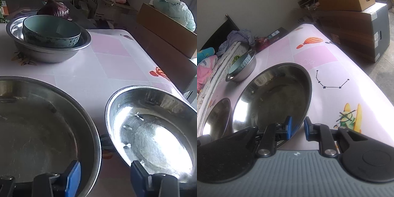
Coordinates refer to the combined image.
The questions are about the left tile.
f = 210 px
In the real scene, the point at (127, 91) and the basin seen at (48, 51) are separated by 15 cm, point to point.
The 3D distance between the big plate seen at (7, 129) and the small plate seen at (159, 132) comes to 21 cm.
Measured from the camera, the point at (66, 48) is 36 cm away.
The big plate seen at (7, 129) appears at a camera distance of 23 cm.
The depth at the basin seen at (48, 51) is 33 cm.
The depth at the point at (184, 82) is 94 cm.
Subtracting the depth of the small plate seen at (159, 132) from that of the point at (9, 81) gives -4 cm.
